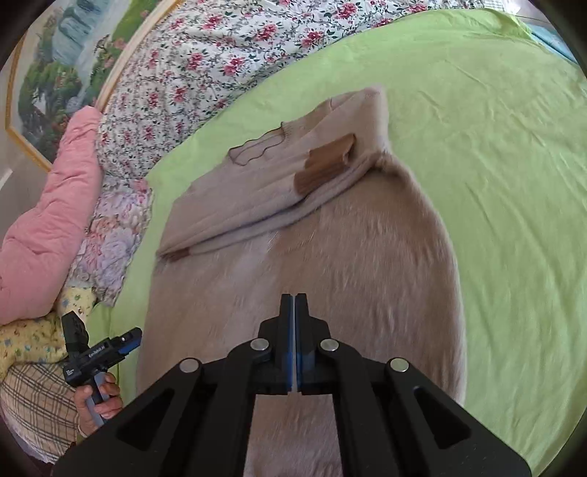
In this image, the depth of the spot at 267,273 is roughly 9.9 inches.
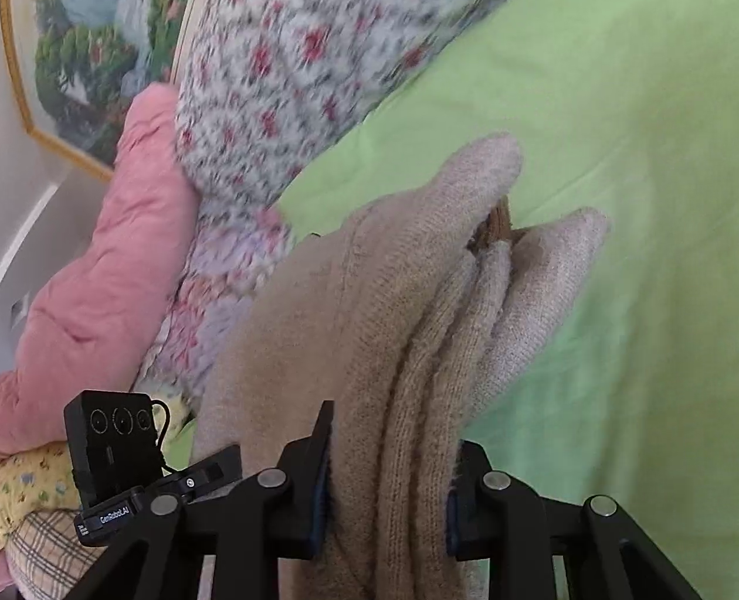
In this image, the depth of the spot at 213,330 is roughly 25.5 inches.
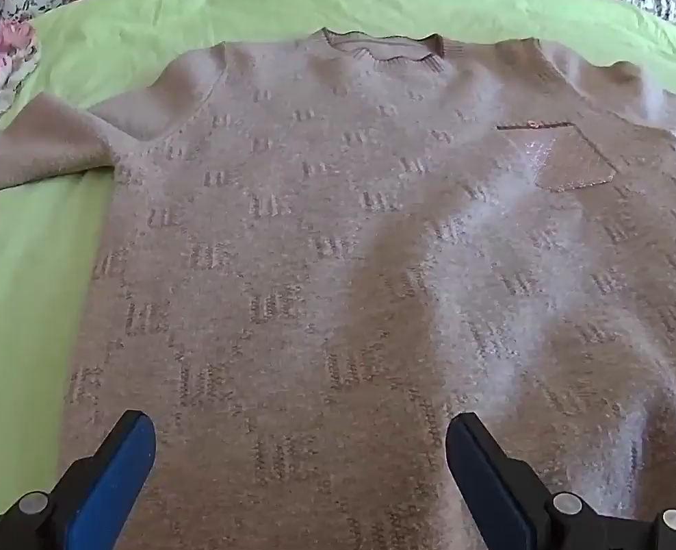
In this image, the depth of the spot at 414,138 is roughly 12.4 inches.
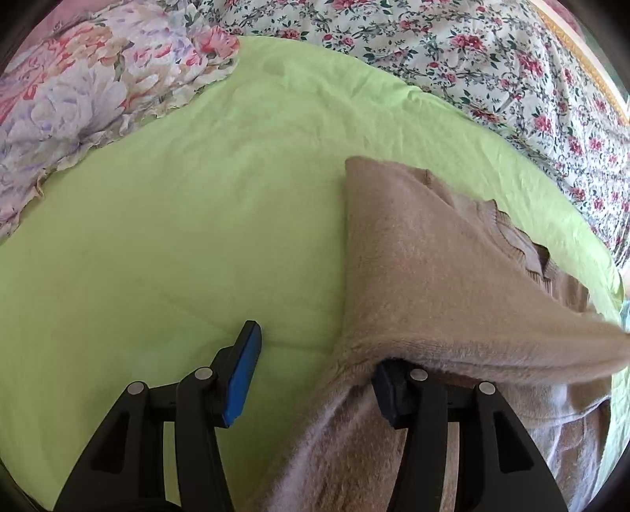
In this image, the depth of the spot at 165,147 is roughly 8.1 inches.
